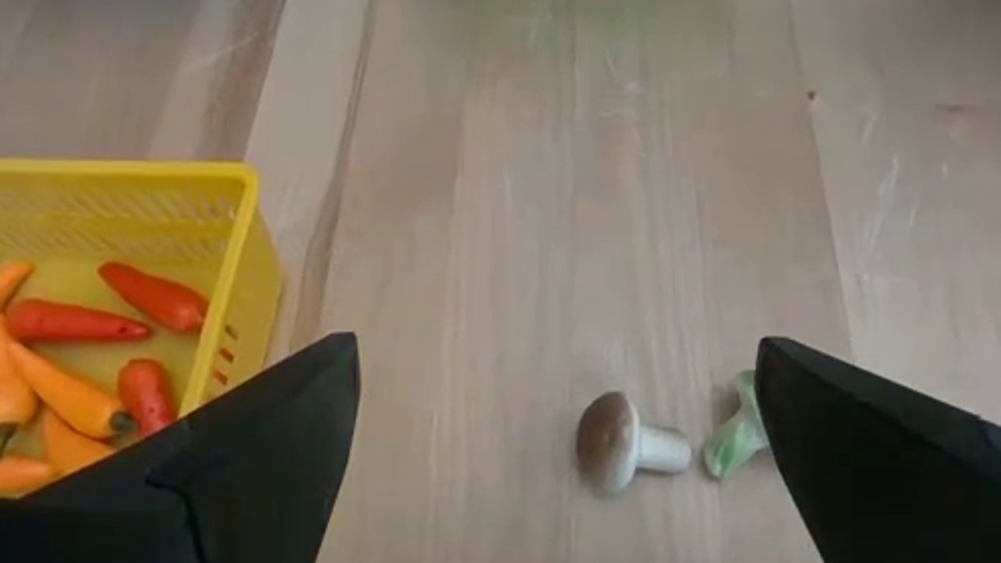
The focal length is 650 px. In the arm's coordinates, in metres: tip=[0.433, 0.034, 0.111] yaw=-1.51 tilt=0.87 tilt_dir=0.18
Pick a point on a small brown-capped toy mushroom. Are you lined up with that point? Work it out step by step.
Small brown-capped toy mushroom: pixel (626, 443)
Spot straight below the gripper: (582, 472)
Error right in the image ≈ 0.013 m
Error up in the image ≈ 0.005 m
Image right, in the arm's axes = (cos(yaw), sin(yaw)) = (cos(-1.51), sin(-1.51)) = (0.061, -0.998)
Image up, in the arm's axes = (-sin(yaw), cos(yaw)) = (0.998, 0.061)
Move = error right · image right + error up · image up = 0.013 · (0.061, -0.998) + 0.005 · (0.998, 0.061) = (0.006, -0.013) m
Goal = tip + move = (0.433, 0.034) + (0.006, -0.013) = (0.439, 0.021) m
Length of the move = √(0.006² + (-0.013)²) = 0.014 m
Lined up (within 0.02 m)? 0.014 < 0.02, so yes
